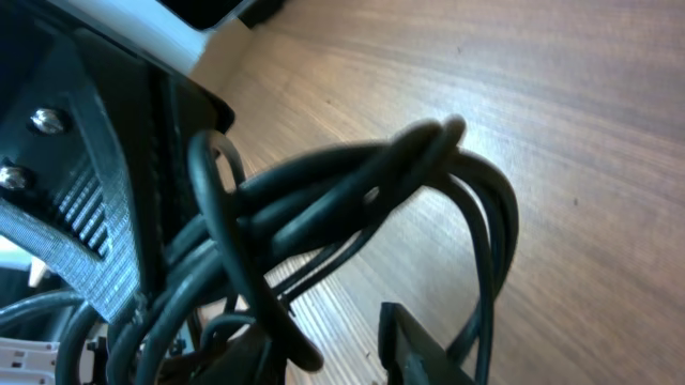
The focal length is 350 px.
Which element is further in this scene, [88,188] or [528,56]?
[528,56]

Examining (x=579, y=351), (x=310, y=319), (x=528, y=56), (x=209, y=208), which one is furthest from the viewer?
(x=310, y=319)

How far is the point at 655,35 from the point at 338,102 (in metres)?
0.34

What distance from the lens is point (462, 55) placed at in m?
0.39

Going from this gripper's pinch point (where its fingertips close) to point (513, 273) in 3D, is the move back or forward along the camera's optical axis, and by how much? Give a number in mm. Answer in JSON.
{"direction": "forward", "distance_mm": 187}

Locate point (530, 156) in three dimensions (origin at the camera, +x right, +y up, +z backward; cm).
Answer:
(17.0, 3.1, -30.5)

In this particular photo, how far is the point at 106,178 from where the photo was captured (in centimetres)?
8.6

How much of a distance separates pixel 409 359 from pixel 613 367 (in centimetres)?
24.3

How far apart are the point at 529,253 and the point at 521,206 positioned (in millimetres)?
41

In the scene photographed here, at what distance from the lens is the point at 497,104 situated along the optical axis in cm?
34.4

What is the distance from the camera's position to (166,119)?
10.7 centimetres

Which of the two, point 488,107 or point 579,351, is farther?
point 488,107

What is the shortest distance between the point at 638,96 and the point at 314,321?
36.7 cm

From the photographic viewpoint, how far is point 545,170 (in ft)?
0.96

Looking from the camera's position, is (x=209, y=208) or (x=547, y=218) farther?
(x=547, y=218)

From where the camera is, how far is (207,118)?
0.409 feet

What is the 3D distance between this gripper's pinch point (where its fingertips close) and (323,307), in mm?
316

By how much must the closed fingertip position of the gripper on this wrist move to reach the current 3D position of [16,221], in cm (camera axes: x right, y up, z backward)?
(-8.9, 2.7, -0.1)

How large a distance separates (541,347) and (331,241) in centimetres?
25.3

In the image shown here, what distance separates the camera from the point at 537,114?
31.4 cm

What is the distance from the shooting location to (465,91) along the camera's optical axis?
1.226 ft

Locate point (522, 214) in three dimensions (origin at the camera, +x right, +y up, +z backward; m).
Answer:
(0.156, -0.019, -0.293)

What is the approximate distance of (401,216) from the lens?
37.0cm

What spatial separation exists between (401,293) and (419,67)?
27.2 centimetres

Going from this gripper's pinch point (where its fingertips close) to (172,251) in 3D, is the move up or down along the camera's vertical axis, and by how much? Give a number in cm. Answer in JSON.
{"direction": "up", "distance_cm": 2.0}

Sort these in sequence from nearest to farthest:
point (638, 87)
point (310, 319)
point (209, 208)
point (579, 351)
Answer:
point (209, 208), point (579, 351), point (638, 87), point (310, 319)

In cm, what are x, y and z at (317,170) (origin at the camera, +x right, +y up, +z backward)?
(-0.5, 0.5, -7.6)
